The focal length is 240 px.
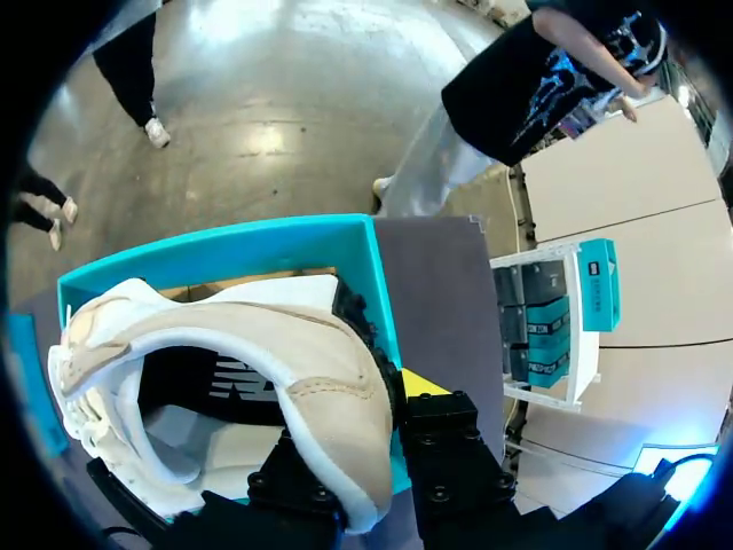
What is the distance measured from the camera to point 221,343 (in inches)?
2.72

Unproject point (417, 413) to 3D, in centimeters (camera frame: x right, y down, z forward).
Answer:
(1.3, 4.9, 8.0)

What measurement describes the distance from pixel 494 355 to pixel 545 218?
1777 millimetres

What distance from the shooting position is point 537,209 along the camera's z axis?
1.71 m

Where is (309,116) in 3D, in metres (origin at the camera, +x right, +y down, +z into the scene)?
(-0.441, -0.999, 1.159)

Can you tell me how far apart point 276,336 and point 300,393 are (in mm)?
23

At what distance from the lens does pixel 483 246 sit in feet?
1.53

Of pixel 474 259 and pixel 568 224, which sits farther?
pixel 568 224

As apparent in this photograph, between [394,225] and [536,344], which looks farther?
[536,344]

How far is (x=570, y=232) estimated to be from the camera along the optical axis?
4.640 feet

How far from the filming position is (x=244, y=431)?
3.98 inches

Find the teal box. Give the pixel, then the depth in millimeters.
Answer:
(229, 248), 184 millimeters

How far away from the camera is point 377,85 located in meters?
1.40

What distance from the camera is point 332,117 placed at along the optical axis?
4.009ft

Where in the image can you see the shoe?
[229, 355]

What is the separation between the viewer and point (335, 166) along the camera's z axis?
3.910 ft

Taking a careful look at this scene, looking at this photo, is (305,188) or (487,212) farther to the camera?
(487,212)

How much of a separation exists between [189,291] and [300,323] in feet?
0.90

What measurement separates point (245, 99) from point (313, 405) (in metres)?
1.71
